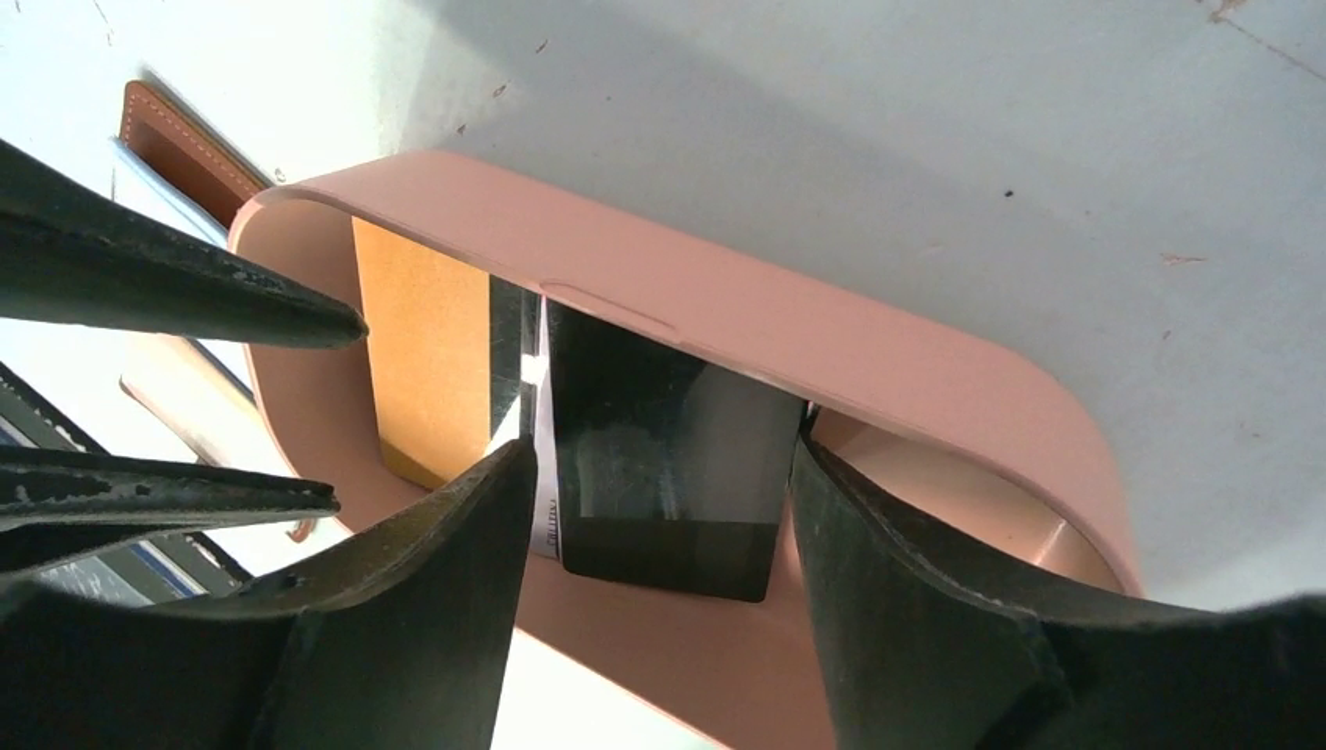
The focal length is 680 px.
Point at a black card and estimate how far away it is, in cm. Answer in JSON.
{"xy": [673, 452], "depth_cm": 15.1}
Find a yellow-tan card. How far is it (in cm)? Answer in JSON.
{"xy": [429, 353], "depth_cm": 15.8}
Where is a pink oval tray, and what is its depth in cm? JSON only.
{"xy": [706, 297], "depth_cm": 11.7}
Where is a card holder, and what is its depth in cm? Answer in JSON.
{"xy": [166, 127], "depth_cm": 19.4}
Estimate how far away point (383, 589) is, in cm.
7.2
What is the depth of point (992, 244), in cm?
11.8
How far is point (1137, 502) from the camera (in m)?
0.13
